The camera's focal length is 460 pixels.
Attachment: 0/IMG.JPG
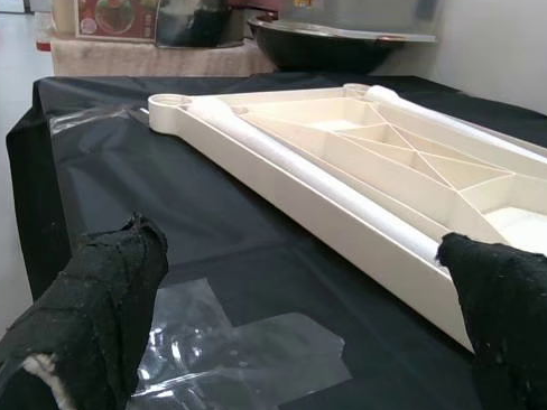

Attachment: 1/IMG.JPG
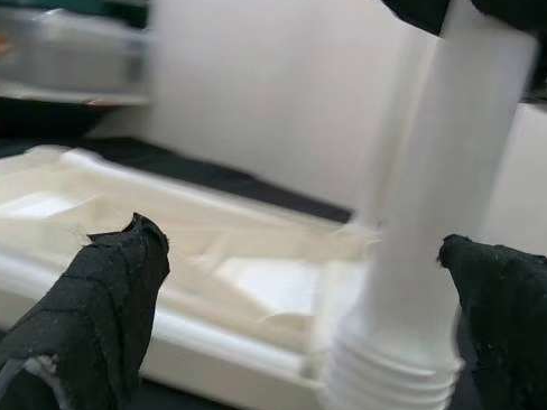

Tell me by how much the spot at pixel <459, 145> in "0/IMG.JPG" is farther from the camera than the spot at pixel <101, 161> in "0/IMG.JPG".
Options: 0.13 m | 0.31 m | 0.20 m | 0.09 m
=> 0.09 m
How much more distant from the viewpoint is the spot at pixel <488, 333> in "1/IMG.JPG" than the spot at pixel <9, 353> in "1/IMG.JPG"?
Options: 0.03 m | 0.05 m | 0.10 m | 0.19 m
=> 0.03 m
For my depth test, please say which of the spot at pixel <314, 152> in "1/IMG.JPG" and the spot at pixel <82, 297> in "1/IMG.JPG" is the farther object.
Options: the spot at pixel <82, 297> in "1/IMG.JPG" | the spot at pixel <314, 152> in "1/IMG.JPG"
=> the spot at pixel <314, 152> in "1/IMG.JPG"
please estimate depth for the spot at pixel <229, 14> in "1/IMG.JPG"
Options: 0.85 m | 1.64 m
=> 0.85 m
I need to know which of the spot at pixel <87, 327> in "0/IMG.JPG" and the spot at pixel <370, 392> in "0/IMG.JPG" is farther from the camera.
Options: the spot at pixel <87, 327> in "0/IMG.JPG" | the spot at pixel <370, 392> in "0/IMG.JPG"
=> the spot at pixel <370, 392> in "0/IMG.JPG"
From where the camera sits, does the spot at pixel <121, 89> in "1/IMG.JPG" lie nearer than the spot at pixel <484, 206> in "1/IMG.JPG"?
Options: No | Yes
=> No
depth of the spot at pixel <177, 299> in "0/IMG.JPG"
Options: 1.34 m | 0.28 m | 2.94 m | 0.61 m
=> 0.28 m
